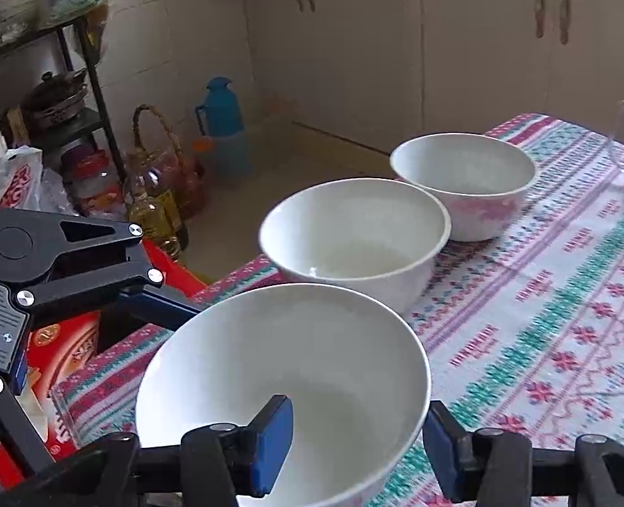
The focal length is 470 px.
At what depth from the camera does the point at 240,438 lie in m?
0.10

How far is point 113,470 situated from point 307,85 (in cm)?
167.4

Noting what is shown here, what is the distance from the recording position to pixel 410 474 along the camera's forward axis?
0.648ft

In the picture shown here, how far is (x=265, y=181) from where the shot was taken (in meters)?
1.67

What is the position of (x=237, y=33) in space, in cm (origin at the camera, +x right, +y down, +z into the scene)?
(-30.4, -86.7, 168.8)

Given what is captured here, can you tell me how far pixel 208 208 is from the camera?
1.56 meters

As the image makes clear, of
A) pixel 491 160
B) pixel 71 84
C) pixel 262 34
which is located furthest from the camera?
pixel 262 34

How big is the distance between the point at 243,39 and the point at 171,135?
639mm

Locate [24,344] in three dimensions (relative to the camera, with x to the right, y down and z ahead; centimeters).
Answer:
(-10.2, 2.9, 14.1)

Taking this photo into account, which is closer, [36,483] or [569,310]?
[36,483]

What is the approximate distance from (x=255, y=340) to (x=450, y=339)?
128 mm

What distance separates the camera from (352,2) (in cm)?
127.0

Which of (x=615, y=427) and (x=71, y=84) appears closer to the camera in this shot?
(x=615, y=427)

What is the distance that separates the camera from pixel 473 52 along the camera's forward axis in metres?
1.05

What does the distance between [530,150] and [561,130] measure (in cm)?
8.4

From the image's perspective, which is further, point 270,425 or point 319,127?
point 319,127

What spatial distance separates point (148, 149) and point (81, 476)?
1.68m

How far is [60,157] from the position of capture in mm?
1389

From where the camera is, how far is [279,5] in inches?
59.60

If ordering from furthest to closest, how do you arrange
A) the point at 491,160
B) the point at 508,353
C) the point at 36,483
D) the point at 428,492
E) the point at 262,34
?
the point at 262,34 > the point at 491,160 > the point at 508,353 > the point at 428,492 > the point at 36,483

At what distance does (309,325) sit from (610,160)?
41.8cm

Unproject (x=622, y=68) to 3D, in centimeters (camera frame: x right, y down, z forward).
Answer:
(62.9, -40.8, 76.8)

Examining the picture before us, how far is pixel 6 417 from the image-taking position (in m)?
0.12
